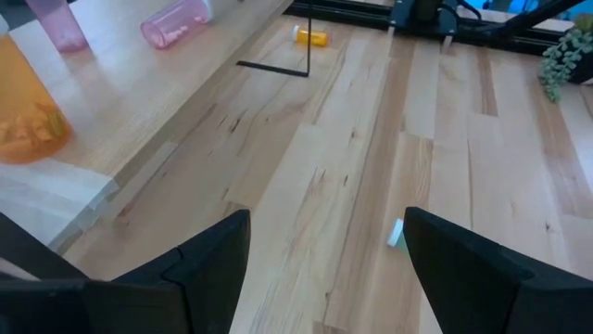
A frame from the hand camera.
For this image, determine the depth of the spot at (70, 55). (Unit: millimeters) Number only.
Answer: 234
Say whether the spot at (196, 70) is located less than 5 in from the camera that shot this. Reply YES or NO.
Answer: NO
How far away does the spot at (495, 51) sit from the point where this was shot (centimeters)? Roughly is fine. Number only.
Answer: 55
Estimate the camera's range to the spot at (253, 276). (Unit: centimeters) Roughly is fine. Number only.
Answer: 27
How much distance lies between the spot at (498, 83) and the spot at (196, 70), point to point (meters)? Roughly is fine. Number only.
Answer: 0.48
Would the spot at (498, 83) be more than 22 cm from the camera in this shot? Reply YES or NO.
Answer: YES
